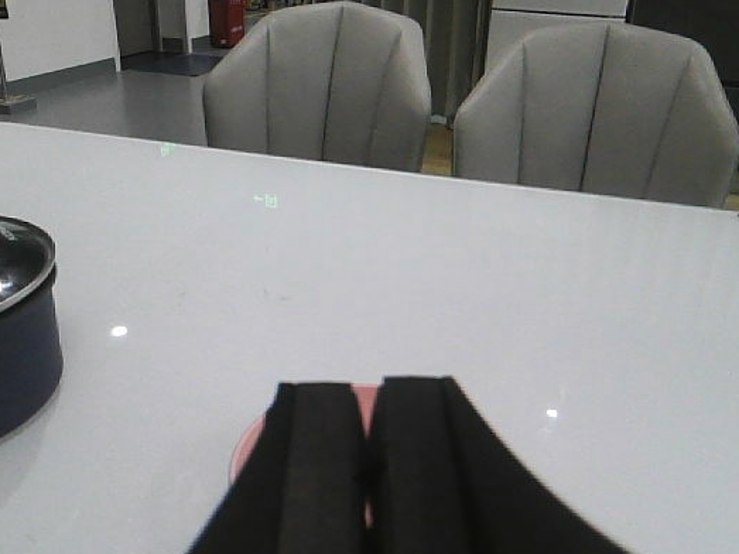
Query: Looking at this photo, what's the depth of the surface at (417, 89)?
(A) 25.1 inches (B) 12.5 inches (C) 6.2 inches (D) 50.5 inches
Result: D
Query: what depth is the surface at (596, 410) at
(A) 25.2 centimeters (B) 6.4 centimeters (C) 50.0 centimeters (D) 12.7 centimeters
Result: C
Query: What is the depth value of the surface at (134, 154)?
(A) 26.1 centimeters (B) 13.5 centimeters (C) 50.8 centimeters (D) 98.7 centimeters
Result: D
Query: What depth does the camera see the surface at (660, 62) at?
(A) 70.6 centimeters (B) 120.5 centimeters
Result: B
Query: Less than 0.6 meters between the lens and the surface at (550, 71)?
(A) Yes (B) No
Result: B
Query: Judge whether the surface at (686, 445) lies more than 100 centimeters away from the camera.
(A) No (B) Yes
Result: A
